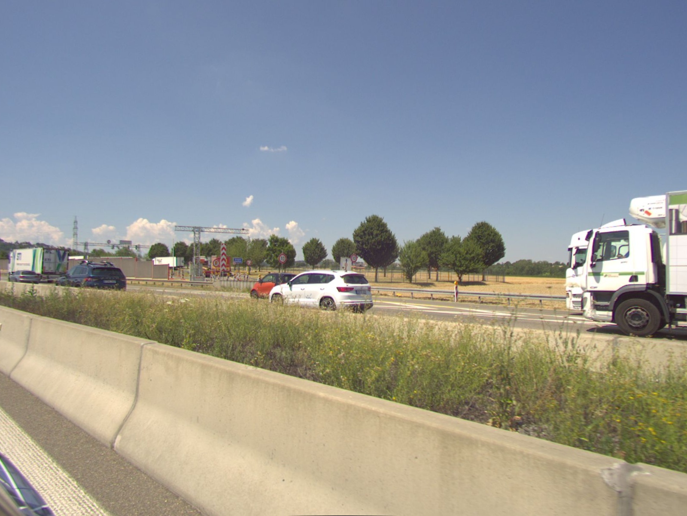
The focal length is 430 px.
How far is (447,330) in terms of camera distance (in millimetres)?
11747

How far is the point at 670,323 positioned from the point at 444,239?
64.9 m

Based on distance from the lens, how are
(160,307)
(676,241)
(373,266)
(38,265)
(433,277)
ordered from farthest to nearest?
(433,277), (373,266), (38,265), (676,241), (160,307)

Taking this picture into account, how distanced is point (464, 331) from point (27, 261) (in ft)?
192

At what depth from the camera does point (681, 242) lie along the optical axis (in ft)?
35.3

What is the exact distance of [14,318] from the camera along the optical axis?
21.1ft

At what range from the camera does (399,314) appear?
17060 millimetres

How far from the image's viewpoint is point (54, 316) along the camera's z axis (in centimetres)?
733

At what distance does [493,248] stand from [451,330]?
71.7 meters

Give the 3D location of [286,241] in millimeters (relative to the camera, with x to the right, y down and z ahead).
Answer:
(-9745, -2721, 72650)

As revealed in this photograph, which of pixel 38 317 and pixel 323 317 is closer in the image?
pixel 38 317

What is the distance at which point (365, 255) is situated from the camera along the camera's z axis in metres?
66.9

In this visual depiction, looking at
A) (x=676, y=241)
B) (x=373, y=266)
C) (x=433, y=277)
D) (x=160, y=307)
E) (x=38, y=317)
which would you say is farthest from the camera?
(x=433, y=277)

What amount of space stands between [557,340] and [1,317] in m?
11.1

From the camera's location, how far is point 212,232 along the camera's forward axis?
51158 mm

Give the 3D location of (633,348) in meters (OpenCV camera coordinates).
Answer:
(6.00, 1.83, 8.85)

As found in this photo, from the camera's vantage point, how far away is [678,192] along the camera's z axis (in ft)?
36.1

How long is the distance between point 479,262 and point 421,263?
10776mm

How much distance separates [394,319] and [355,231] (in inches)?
2128

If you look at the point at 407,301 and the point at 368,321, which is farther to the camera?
the point at 368,321

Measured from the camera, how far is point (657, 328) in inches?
428

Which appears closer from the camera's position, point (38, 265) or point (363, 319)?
point (363, 319)

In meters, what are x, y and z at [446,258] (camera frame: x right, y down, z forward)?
(17.44, 0.02, 72.38)
